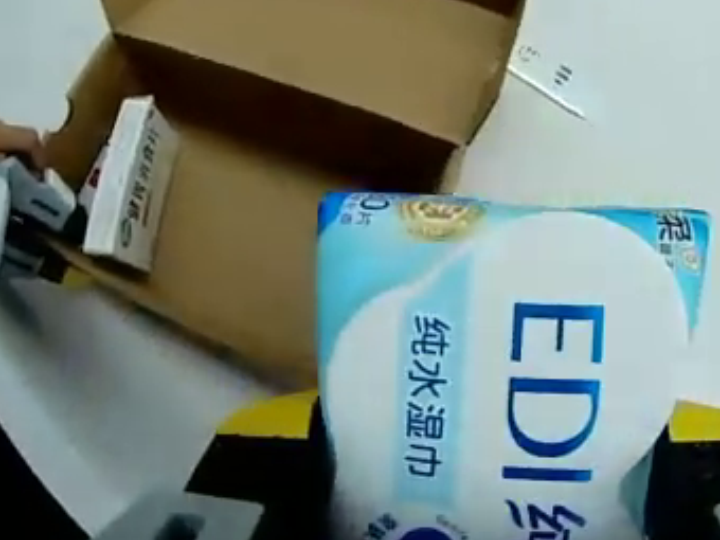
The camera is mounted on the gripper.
what depth is the surface at [560, 47] at
Use inches. Leave out the unit. 14.1
Give the depth of the surface at [339, 202] relative to the camera. Use inches. Leave out the unit. 3.8
Need the farther of the surface at [113, 140] and the surface at [577, 185] from the camera. surface at [577, 185]
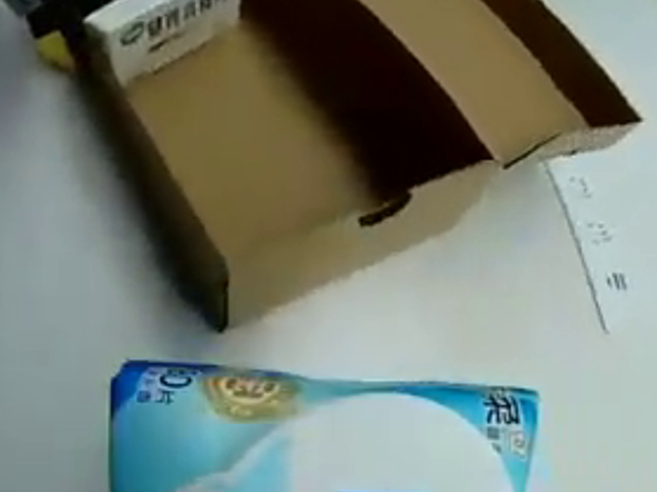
what depth is the surface at [130, 384] at
Use inches. Leave out the unit. 3.4
Give the depth of the surface at [24, 196] relative to the camera. Use inches. Leave out the unit. 11.0
Need the farther of the surface at [429, 288] and the surface at [17, 295] from the camera. surface at [429, 288]
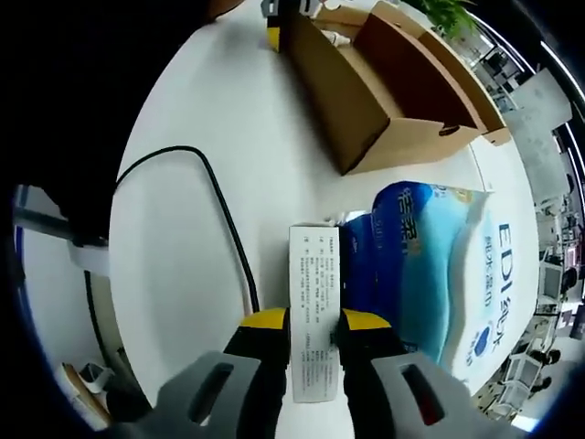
what depth is the surface at [298, 324] at
Use inches. Leave out the unit. 3.8
Give the depth of the surface at [430, 291] relative to the camera. Use inches. Leave out the unit. 2.6
Need the farther of the surface at [285, 179] and the surface at [379, 212] from the camera. surface at [285, 179]
